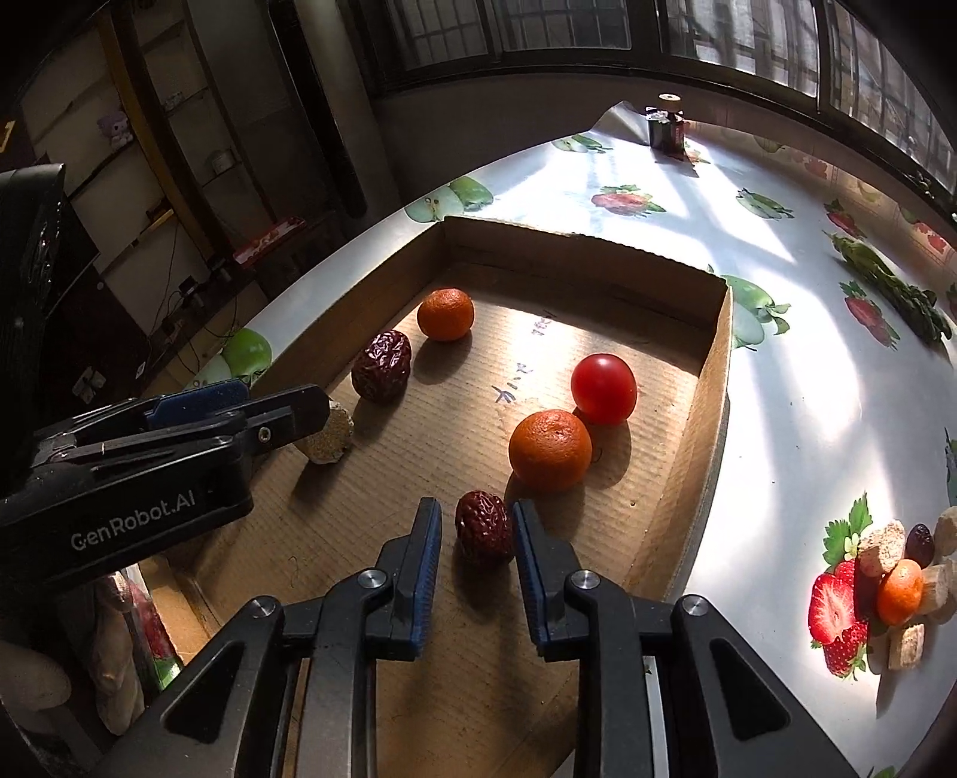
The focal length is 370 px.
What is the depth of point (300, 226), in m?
1.129
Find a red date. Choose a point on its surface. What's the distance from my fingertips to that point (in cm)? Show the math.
Where the fingertips would meet: at (475, 514), depth ~ 12.9 cm
Red date: at (485, 534), depth ~ 12.3 cm
Ahead = object depth - fingertip depth = 12.3 - 12.9 = -0.6 cm
Right of the fingertips ~ 0.3 cm
Down from the fingertips ~ 0.6 cm
Straight-line distance = sqrt(ahead**2 + right**2 + down**2) = sqrt((-0.6)**2 + 0.3**2 + 0.6**2) = 0.9 cm
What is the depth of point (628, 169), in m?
0.346
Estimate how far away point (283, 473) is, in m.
0.180
